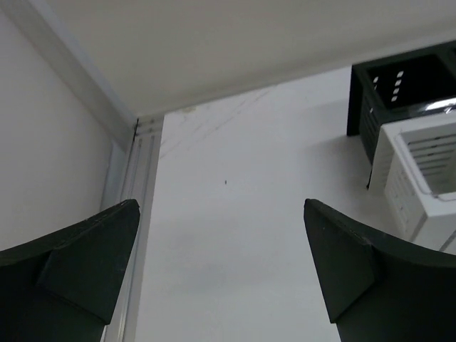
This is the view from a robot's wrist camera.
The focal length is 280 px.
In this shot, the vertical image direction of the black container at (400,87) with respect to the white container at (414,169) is up.
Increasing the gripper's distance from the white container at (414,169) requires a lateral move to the left.
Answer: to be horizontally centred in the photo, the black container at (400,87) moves left.
